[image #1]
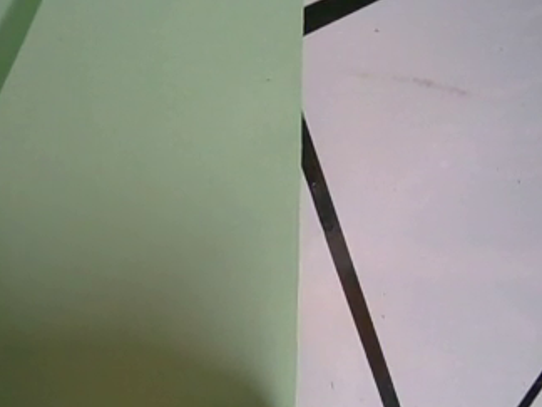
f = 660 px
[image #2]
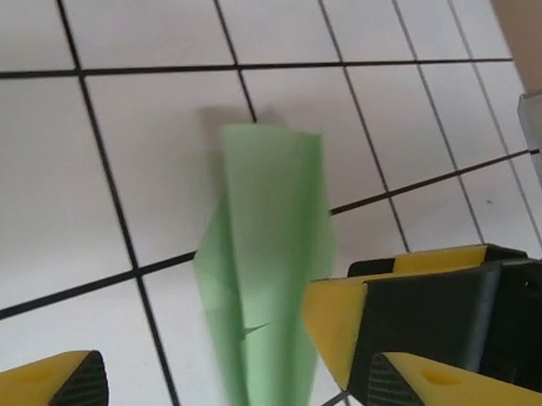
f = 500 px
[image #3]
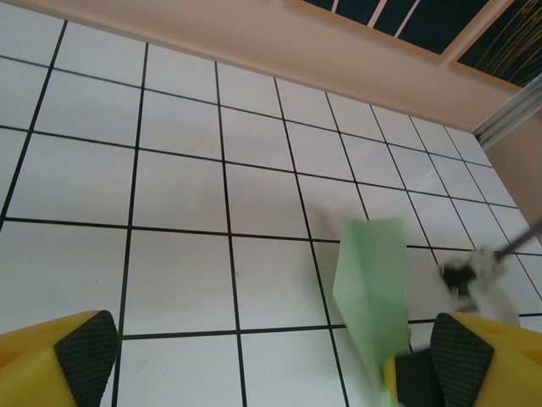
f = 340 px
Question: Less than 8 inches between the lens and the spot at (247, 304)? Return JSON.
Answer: {"value": false}

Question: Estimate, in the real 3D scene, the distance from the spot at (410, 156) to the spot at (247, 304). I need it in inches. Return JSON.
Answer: {"value_in": 16.6}

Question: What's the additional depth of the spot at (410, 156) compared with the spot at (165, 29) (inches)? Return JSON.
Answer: {"value_in": 3.8}

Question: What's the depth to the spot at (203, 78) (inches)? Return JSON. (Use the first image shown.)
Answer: {"value_in": 3.4}

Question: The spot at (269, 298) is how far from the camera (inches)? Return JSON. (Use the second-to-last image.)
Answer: {"value_in": 10.6}

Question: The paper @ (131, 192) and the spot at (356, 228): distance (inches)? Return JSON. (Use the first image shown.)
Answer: {"value_in": 1.7}

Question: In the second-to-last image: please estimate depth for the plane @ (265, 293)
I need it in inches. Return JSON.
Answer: {"value_in": 10.5}

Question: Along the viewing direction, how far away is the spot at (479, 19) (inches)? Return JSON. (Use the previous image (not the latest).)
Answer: {"value_in": 21.1}

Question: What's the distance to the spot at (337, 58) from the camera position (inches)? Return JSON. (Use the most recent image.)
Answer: {"value_in": 22.8}

